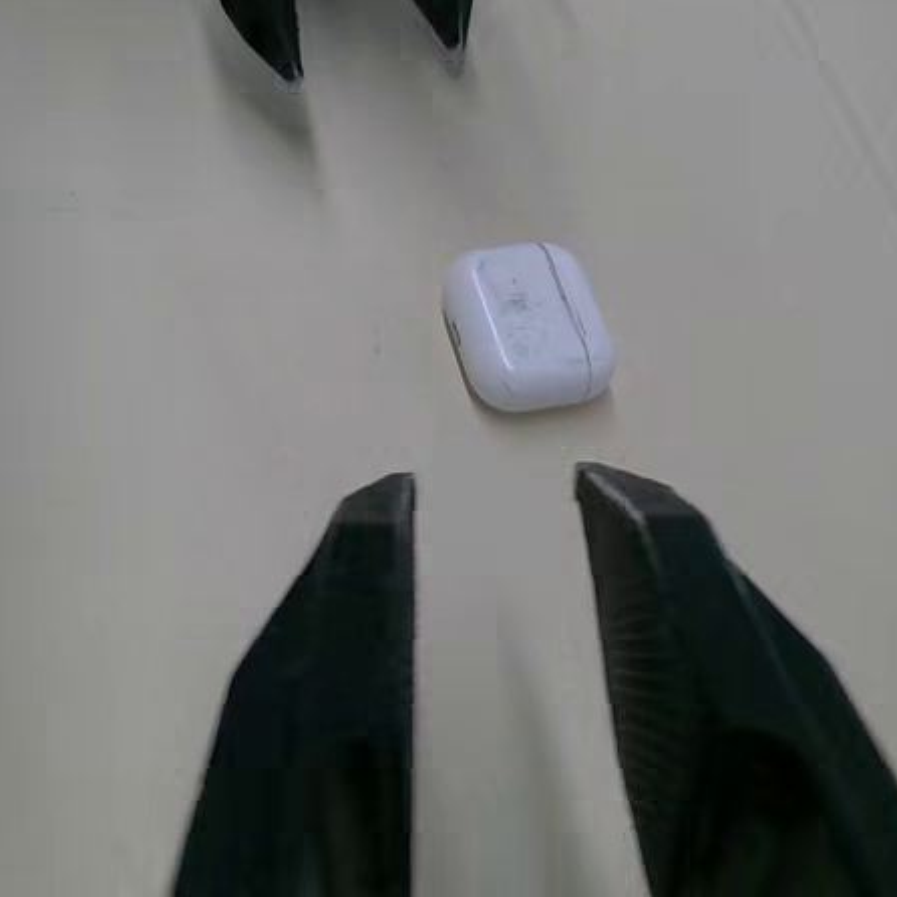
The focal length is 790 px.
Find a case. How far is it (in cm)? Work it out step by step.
Position in the image: (527, 324)
Opposite edges: (451, 342), (599, 312)
Span in pixels = sqrt((599 - 451)^2 + (342 - 312)^2) = 151 px
True span ≈ 4.2 cm
Depth = focal length * true span / span in pixels = 790 * 4.2 / 151 = 22.0 cm
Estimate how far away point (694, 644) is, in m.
0.064
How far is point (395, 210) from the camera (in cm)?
24.3
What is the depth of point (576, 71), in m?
0.289
